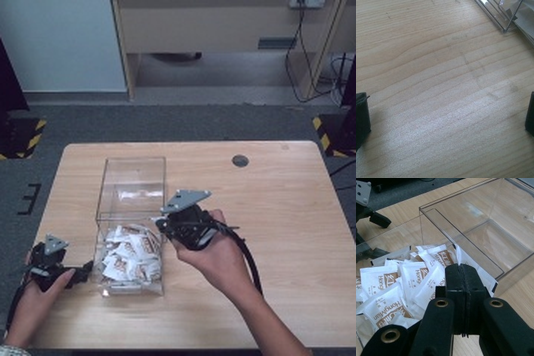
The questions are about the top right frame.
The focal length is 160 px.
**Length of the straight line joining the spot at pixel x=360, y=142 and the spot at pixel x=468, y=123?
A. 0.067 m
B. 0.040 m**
A.

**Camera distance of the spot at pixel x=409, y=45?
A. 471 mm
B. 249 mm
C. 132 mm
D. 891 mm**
C.

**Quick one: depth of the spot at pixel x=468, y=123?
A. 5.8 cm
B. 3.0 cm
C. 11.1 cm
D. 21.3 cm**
C.

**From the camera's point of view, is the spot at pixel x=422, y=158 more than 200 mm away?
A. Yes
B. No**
B.

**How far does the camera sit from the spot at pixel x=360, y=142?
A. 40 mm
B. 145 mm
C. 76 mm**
C.

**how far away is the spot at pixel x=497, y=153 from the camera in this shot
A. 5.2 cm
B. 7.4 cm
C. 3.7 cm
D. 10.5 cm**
D.

